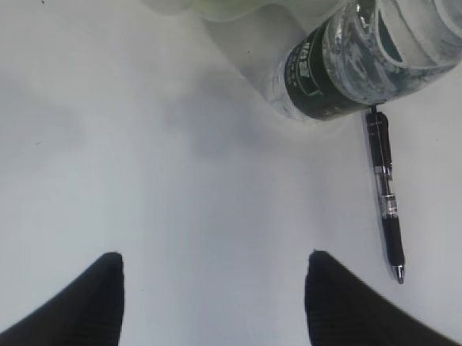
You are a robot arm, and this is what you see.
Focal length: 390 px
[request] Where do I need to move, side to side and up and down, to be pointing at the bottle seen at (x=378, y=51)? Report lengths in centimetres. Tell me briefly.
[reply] 7.6 centimeters right and 6.2 centimeters up, then it's aligned.
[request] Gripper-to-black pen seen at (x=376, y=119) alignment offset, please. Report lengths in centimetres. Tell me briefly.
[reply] The offset is 12.8 centimeters right and 0.5 centimeters up.
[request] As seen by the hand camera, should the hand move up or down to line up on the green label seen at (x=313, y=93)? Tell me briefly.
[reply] Up.
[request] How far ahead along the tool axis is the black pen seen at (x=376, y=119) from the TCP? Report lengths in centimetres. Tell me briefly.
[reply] 20.3 centimeters in the pointing direction.
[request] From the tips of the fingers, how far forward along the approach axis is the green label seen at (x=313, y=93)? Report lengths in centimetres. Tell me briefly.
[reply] Something like 14.5 centimeters.
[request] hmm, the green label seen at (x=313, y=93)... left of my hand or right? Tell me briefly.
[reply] That's right.
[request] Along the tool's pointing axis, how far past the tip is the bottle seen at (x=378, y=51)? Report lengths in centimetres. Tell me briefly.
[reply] About 9.2 centimeters, forward only.
